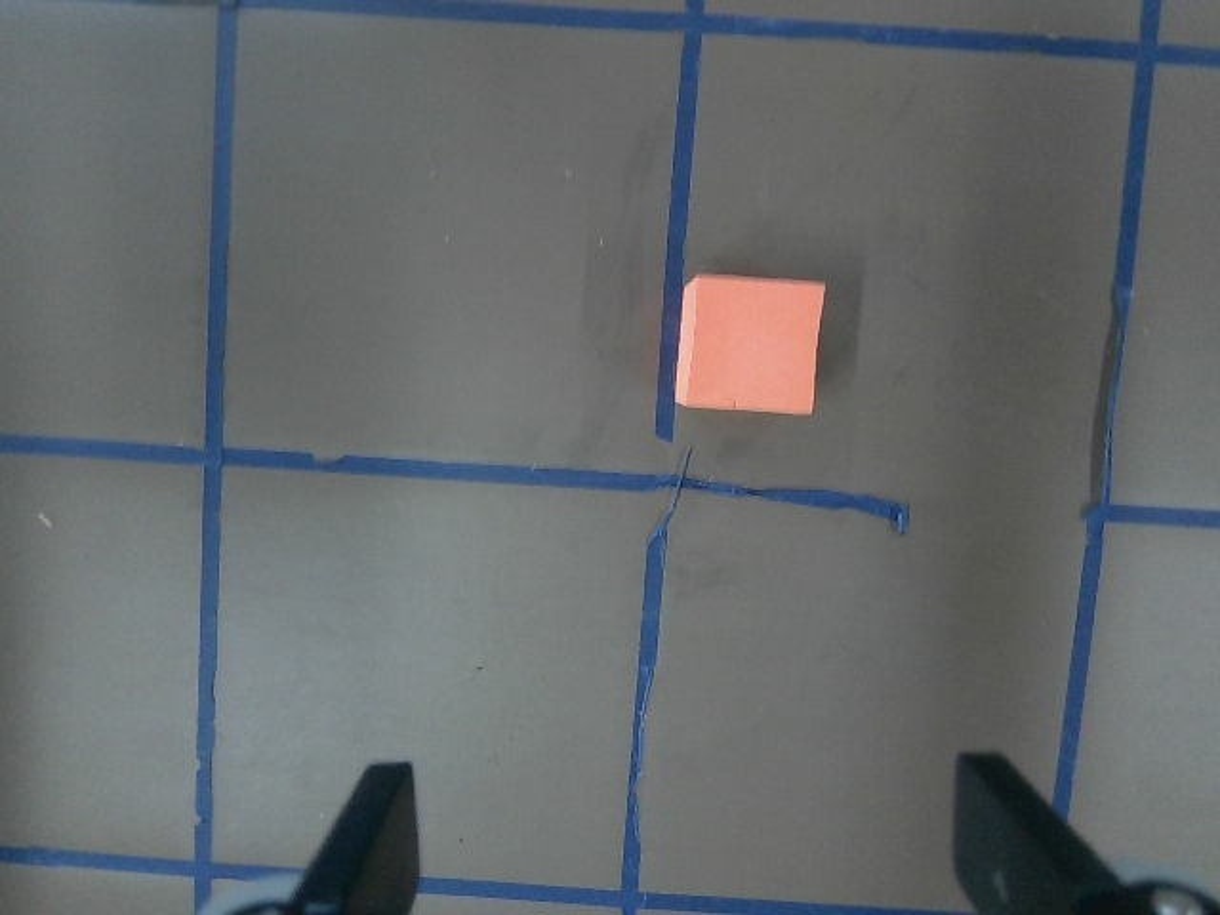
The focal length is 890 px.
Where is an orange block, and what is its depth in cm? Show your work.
Position in the image: (748, 351)
Edges: (745, 409), (754, 279)
Size in the image = √((754 − 745)² + (409 − 279)²) = 130 px
Actual size ≈ 6.0 cm
Distance from the camera = focal length × actual size ÷ size in the image = 890 × 6.0 ÷ 130 = 41.1 cm
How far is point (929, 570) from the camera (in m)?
0.485
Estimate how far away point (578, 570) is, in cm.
48.7
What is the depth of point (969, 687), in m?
0.491
